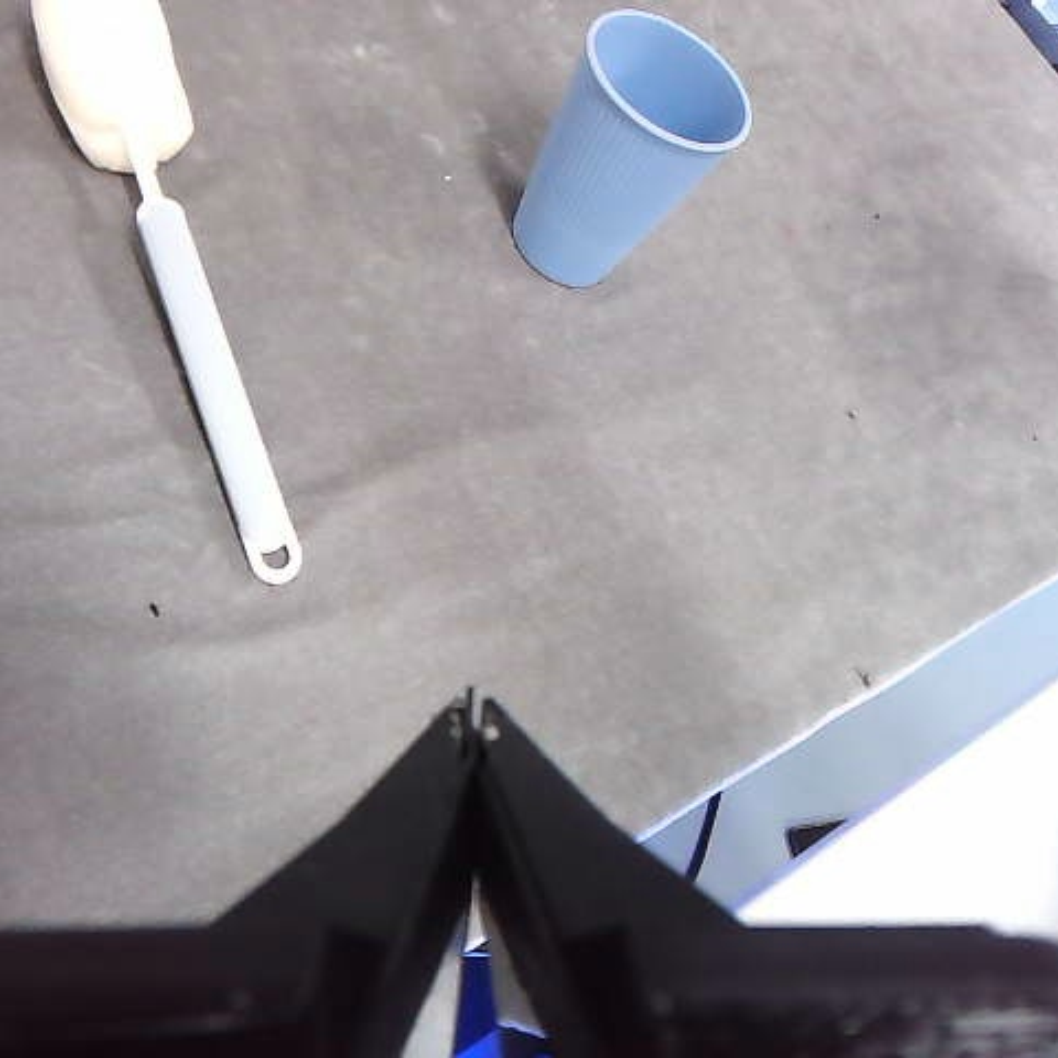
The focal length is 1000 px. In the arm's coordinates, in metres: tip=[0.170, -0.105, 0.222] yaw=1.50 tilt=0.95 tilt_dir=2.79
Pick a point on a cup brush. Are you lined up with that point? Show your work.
Cup brush: at (192, 329)
Where the gripper would land, going straight down: (218, 962)
Error right in the image ≈ -0.042 m
Error up in the image ≈ 0.224 m
Image right, in the arm's axes = (cos(yaw), sin(yaw)) = (cos(1.50), sin(1.50)) = (0.071, 0.997)
Image up, in the arm's axes = (-sin(yaw), cos(yaw)) = (-0.997, 0.071)
Move = error right * image right + error up * image up = -0.042 * (0.071, 0.997) + 0.224 * (-0.997, 0.071) = (-0.226, -0.026) m
New position = tip + move = (0.170, -0.105) + (-0.226, -0.026) = (-0.056, -0.131) m
Distance to move = sqrt((-0.226)^2 + (-0.026)^2) = 0.227 m
Lined up (within 0.02 m)? 0.227 >= 0.02, so no
